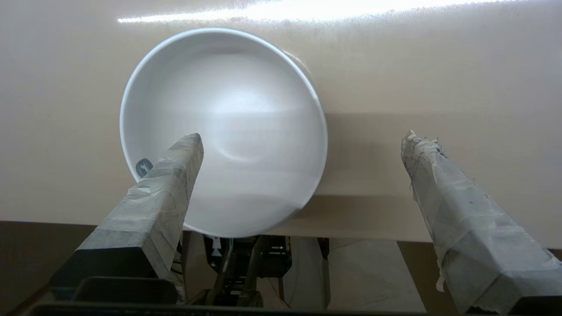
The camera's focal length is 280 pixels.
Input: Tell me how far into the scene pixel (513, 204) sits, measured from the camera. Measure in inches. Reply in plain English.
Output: From the viewpoint of this photo, pixel (513, 204) is 8.1 inches away.
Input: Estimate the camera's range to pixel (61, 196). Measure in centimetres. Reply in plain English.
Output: In this image, the depth of pixel (61, 196) is roughly 25.1 centimetres.
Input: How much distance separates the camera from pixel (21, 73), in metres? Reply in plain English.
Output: The range from the camera to pixel (21, 73) is 0.220 metres.
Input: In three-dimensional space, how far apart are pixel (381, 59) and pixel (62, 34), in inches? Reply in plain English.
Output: Between pixel (381, 59) and pixel (62, 34), the distance is 9.1 inches.
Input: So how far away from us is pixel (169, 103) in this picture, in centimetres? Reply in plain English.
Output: From the viewpoint of this photo, pixel (169, 103) is 17.8 centimetres away.
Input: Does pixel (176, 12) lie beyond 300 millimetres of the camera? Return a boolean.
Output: false
